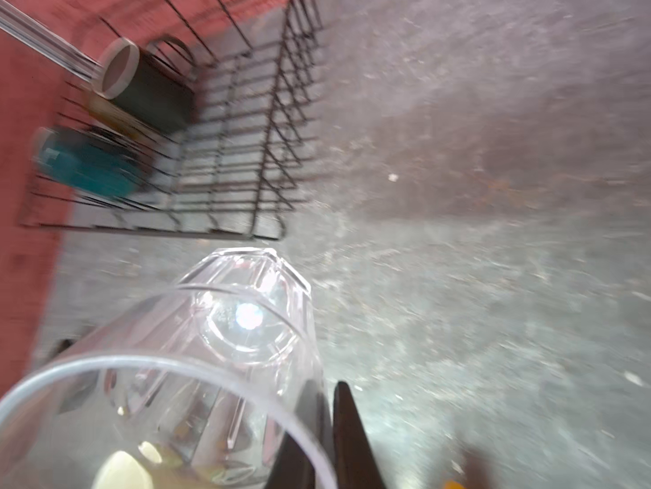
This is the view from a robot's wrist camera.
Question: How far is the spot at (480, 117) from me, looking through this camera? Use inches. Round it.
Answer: 12 inches

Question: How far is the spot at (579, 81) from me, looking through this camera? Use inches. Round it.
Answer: 10 inches

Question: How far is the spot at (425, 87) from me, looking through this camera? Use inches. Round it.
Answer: 13 inches

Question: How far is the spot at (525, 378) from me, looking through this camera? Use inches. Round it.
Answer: 10 inches

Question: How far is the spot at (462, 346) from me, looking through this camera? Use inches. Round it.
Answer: 11 inches

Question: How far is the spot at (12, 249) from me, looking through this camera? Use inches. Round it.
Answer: 23 inches

